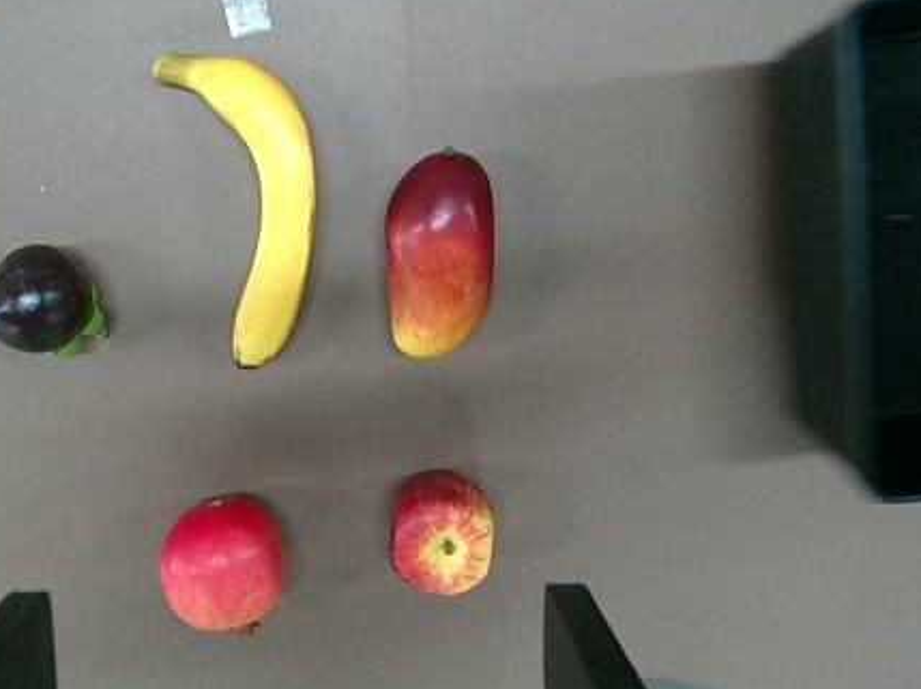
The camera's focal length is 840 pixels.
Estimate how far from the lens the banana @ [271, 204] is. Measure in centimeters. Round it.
48
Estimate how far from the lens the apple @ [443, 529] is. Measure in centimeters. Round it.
49
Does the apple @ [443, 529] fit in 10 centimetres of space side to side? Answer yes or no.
yes
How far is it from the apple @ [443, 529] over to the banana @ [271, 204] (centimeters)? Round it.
21
